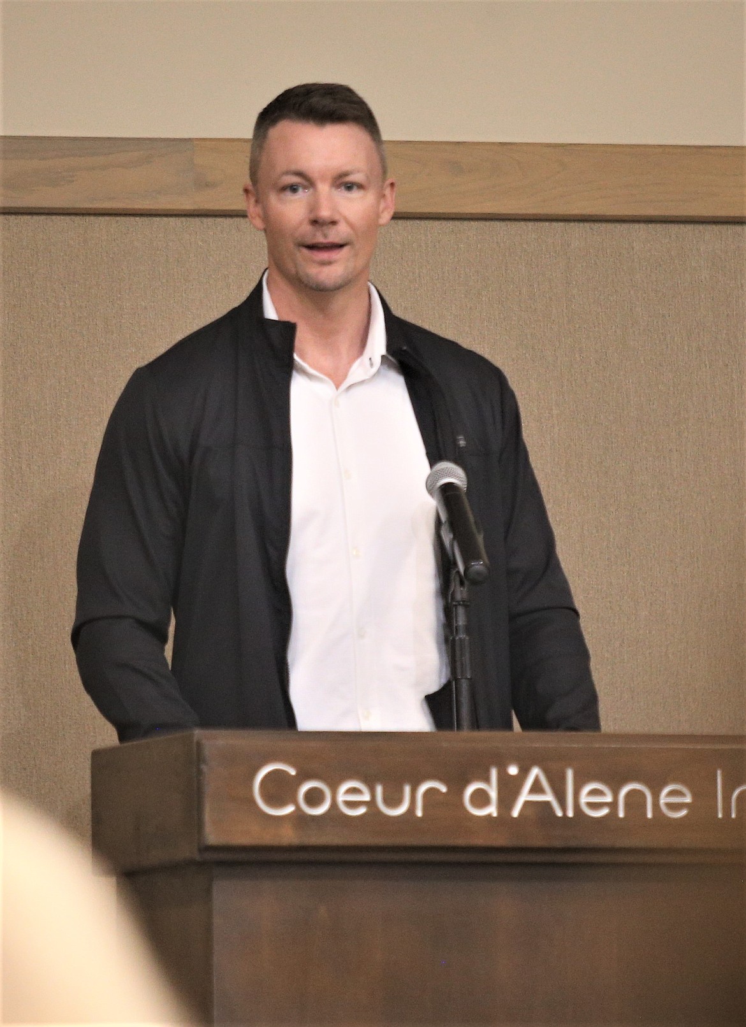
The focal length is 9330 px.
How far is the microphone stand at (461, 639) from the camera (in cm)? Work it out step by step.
Edge pixels: (456, 567), (463, 731)
Actual span across the view ≈ 17.4 cm
Apparent span = √((463 − 456)² + (731 − 567)²) = 164 px
Depth = focal length × actual span / apparent span = 9330 × 17.4 / 164 = 989.9 cm
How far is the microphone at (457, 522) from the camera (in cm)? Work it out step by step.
Edge pixels: (439, 462), (478, 583)
Actual span across the view ≈ 13.5 cm
Apparent span = √((478 − 439)² + (583 − 462)²) = 127 px
Depth = focal length × actual span / apparent span = 9330 × 13.5 / 127 = 991.8 cm
